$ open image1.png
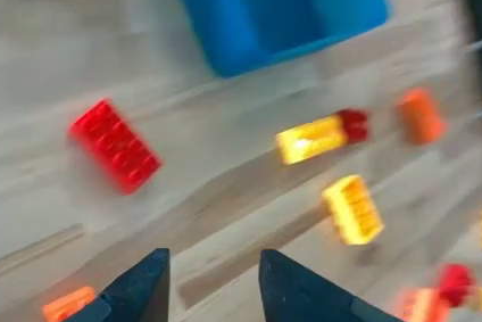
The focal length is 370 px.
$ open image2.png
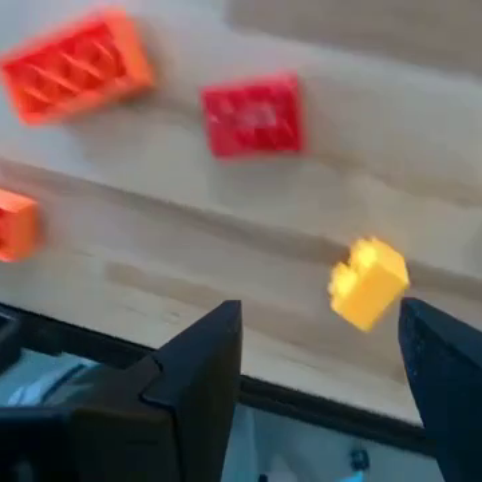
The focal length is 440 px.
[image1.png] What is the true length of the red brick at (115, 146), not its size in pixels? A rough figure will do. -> 6 cm
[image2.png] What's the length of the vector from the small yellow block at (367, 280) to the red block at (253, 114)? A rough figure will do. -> 9 cm
